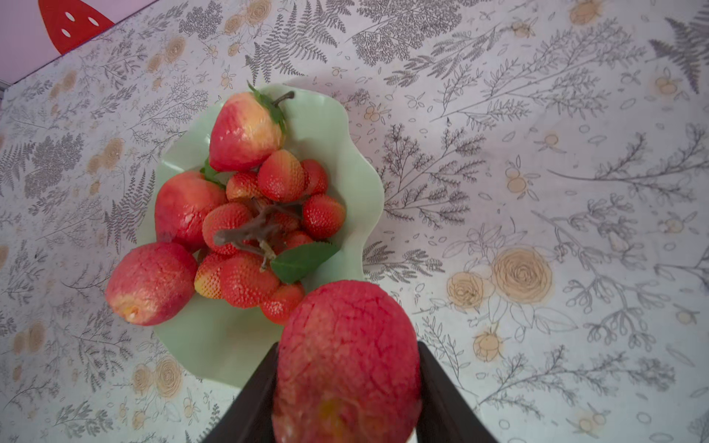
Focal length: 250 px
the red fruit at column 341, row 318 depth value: 3.0 inches
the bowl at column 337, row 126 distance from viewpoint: 7.7 inches
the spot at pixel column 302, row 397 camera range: 2.7 inches
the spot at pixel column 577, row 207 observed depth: 7.3 inches
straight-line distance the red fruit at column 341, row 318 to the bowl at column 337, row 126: 6.0 inches
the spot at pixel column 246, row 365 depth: 7.3 inches
